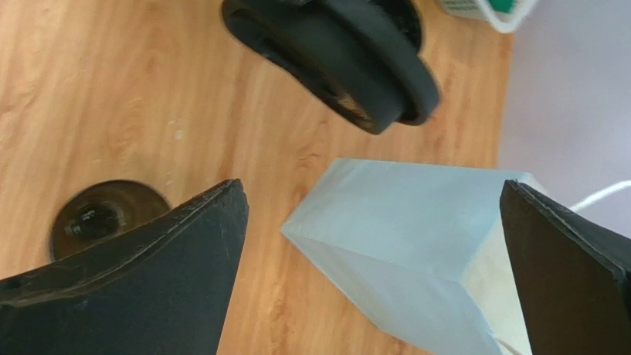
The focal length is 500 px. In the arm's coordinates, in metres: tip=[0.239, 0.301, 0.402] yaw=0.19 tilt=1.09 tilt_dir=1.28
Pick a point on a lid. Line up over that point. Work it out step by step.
Lid: at (335, 62)
Spot straight below the gripper: (89, 163)
Error right in the image ≈ -0.016 m (measured parallel to the ground, though from here the point appears right of the landing spot)
Error up in the image ≈ 0.037 m
Image right, in the arm's axes = (cos(yaw), sin(yaw)) = (cos(0.19), sin(0.19)) = (0.982, 0.189)
Image up, in the arm's axes = (-sin(yaw), cos(yaw)) = (-0.189, 0.982)
Move = error right × image right + error up × image up = -0.016 × (0.982, 0.189) + 0.037 × (-0.189, 0.982) = (-0.023, 0.033) m
Target = tip + move = (0.239, 0.301) + (-0.023, 0.033) = (0.216, 0.334) m
Length of the move = √((-0.023)² + 0.033²) = 0.040 m
Lined up before moving (within 0.02 m)? 0.040 ≥ 0.02, so no
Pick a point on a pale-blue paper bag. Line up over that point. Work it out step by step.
Pale-blue paper bag: at (432, 259)
Spot straight below the gripper: (89, 163)
Error right in the image ≈ 0.184 m
Error up in the image ≈ -0.072 m
Image right, in the arm's axes = (cos(yaw), sin(yaw)) = (cos(0.19), sin(0.19)) = (0.982, 0.189)
Image up, in the arm's axes = (-sin(yaw), cos(yaw)) = (-0.189, 0.982)
Move = error right × image right + error up × image up = 0.184 × (0.982, 0.189) + (-0.072) × (-0.189, 0.982) = (0.194, -0.036) m
Target = tip + move = (0.239, 0.301) + (0.194, -0.036) = (0.433, 0.265) m
Length of the move = √(0.194² + (-0.036)²) = 0.197 m
Lined up before moving (within 0.02 m)? 0.197 ≥ 0.02, so no
